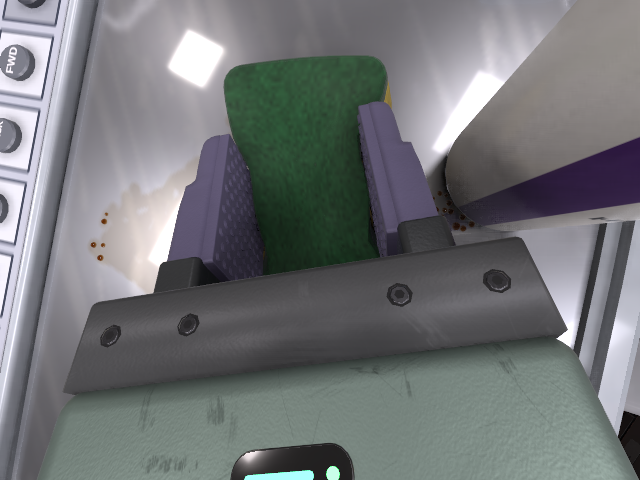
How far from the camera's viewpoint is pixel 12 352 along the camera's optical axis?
169 millimetres

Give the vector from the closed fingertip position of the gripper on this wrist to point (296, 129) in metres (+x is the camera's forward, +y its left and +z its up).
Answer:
(-0.002, 0.003, 0.011)

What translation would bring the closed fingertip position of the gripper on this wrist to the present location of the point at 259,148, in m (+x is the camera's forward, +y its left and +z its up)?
(-0.002, 0.017, 0.004)

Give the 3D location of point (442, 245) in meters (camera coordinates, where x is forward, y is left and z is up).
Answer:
(0.073, -0.027, -0.001)

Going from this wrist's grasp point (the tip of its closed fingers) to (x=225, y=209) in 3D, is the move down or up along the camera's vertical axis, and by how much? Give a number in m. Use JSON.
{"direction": "down", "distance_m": 0.022}

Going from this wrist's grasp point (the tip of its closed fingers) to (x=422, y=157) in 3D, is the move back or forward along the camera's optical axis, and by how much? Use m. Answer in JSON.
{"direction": "forward", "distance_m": 0.024}

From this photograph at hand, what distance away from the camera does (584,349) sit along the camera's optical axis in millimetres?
139

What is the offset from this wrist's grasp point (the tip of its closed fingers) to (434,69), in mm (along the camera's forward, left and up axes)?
(24, -58, 47)

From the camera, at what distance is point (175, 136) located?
0.167m

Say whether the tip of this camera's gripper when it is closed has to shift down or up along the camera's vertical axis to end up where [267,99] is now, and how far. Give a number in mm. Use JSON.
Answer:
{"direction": "up", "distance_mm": 23}

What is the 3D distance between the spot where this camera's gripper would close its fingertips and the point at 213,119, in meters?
0.067

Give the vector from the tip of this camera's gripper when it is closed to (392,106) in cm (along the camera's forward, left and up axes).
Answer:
(2.6, -3.9, 3.1)

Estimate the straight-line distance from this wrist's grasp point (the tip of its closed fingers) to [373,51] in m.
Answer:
0.071

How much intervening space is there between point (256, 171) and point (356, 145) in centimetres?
3.8

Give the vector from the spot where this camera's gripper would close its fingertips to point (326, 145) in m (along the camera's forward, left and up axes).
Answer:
(-0.005, -0.008, 0.004)

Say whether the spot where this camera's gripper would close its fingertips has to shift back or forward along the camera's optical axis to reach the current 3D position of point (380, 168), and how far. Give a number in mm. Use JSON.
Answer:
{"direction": "back", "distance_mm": 36}

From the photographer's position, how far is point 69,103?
0.171m

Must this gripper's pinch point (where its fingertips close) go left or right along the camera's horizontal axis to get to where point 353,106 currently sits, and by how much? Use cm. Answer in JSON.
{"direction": "right", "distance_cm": 1.8}

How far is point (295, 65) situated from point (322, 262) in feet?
0.245

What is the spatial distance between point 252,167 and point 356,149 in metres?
0.039
